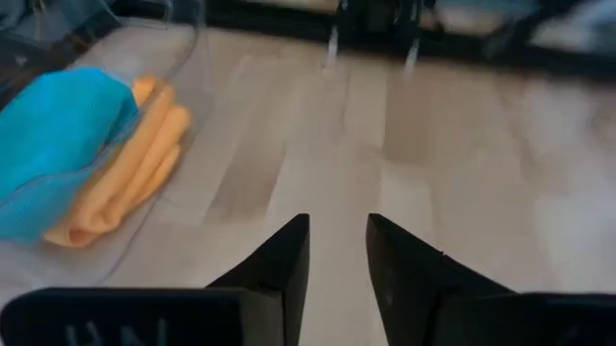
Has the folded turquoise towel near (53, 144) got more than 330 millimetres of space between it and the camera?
No
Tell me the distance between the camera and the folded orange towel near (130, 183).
245 millimetres
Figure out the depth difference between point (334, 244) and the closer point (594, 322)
209 millimetres
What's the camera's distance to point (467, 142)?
328 millimetres
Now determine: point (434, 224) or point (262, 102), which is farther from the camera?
Point (262, 102)
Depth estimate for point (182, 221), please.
250 millimetres
